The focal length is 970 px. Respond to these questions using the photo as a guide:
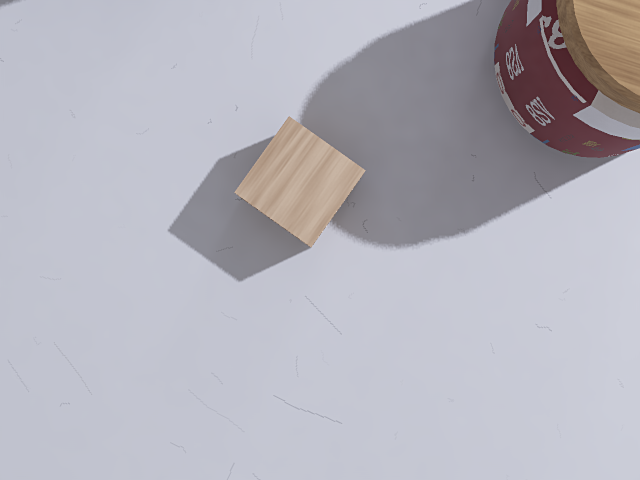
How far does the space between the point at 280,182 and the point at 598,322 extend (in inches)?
6.22

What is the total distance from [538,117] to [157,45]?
170 mm

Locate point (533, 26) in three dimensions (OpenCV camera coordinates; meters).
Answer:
(0.078, -0.078, 0.354)

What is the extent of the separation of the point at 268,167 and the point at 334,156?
0.027 metres

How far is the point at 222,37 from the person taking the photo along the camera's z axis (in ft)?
1.426

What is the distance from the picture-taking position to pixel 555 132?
1.315 feet

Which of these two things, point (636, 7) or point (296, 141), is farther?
point (296, 141)

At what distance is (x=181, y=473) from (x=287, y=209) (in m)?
0.131

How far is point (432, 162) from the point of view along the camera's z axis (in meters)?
0.435

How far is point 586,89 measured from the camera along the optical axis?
338 millimetres

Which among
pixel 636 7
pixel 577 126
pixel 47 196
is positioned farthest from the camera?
pixel 47 196

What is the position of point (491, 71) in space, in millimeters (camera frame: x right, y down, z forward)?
(77, -76, 436)

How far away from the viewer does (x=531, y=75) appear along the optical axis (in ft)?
1.228

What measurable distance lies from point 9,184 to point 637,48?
0.888 feet

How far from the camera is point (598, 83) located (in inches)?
12.95

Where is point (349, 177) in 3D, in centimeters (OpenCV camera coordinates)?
(1.2, -2.5, 39.6)

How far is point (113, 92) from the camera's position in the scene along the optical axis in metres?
0.434

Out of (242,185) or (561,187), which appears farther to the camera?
(561,187)

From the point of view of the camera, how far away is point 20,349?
431 mm

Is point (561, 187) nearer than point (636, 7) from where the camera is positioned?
No

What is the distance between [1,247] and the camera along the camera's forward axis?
0.432m

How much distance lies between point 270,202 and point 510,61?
0.114 meters

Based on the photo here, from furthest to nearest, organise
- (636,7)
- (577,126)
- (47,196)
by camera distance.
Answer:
1. (47,196)
2. (577,126)
3. (636,7)
